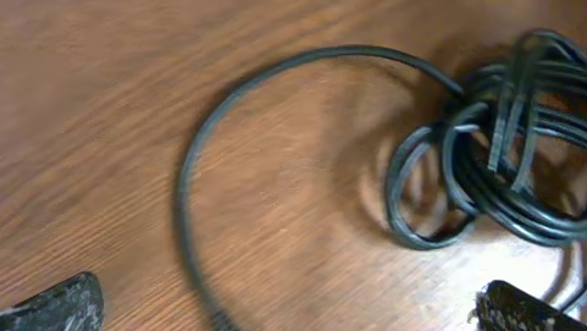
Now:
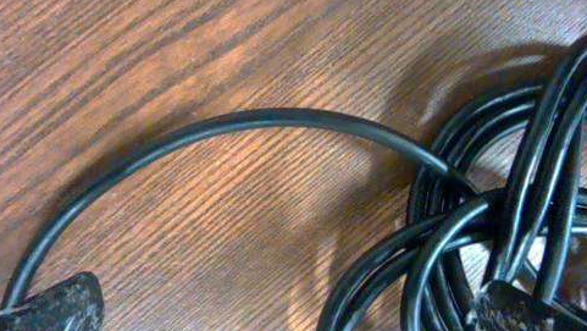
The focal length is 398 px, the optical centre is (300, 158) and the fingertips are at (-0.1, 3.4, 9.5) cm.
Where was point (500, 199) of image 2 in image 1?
[493, 103]
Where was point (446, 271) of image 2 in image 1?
[464, 151]
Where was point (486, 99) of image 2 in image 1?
[479, 67]
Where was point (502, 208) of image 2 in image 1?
[494, 106]
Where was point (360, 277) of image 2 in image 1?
[407, 145]
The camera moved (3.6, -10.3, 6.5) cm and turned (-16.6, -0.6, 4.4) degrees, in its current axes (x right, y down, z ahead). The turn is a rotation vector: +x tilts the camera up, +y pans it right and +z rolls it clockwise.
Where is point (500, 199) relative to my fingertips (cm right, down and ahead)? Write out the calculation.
In image 1: (493, 103)
Lens distortion: small
Without the rotation = (493, 103) rotated by (16.6, 0.6, -4.4) degrees = (507, -41)
Parallax in y = -41 - 199 = -240 px
Pixels from centre = -41 - 158 = -199 px
Depth = (focal length * move down - pixels from centre * move ahead) / parallax = (398 * (-10.3) - (-199) * 6.5) / (-240) = (-4099.4 - (-1293.5)) / (-240) = -2805.9 / (-240) = 11.7 cm
Right of the camera = (x - centre x) * depth / focal length = (500 - 300) * 11.7 / 398 = 5.9 cm
Down from the camera = (y - centre y) * depth / focal length = (199 - 158) * 11.7 / 398 = 1.2 cm
From the fingertips = (right, down, depth) - fingertips = (5.9, 1.2, 11.7) - (-0.1, 3.4, 9.5) = (6.0, -2.2, 2.2) cm
Is that point where the fingertips would close? no
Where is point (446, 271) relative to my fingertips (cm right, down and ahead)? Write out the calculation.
In image 1: (464, 151)
Lens distortion: small
Without the rotation = (464, 151) rotated by (16.6, 0.6, -4.4) degrees = (472, 18)
Parallax in y = 18 - 271 = -253 px
Pixels from centre = 18 - 158 = -140 px
Depth = (focal length * move down - pixels from centre * move ahead) / parallax = (398 * (-10.3) - (-140) * 6.5) / (-253) = (-4099.4 - (-910)) / (-253) = -3189.4 / (-253) = 12.6 cm
Right of the camera = (x - centre x) * depth / focal length = (446 - 300) * 12.6 / 398 = 4.6 cm
Down from the camera = (y - centre y) * depth / focal length = (271 - 158) * 12.6 / 398 = 3.6 cm
From the fingertips = (right, down, depth) - fingertips = (4.6, 3.6, 12.6) - (-0.1, 3.4, 9.5) = (4.7, 0.2, 3.1) cm
Is that point where the fingertips would close? no
